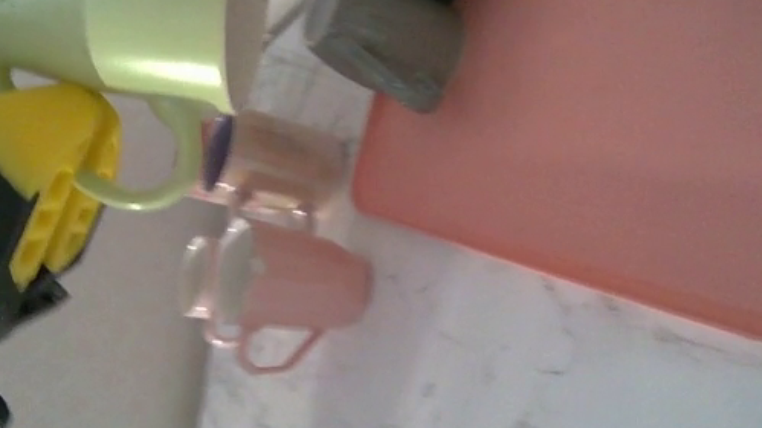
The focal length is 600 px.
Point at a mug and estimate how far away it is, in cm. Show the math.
Position in the image: (391, 40)
Endpoints: (309, 1), (455, 69)
Size in pixels = √((455 − 309)² + (69 − 1)²) = 161 px
Real size ≈ 11.9 cm
Depth = focal length × real size ÷ size in pixels = 600 × 11.9 ÷ 161 = 44.3 cm
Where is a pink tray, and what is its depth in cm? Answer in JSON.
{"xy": [605, 149], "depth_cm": 31.6}
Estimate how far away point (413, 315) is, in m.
0.44
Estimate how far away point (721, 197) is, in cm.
25.8
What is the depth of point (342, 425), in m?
0.49
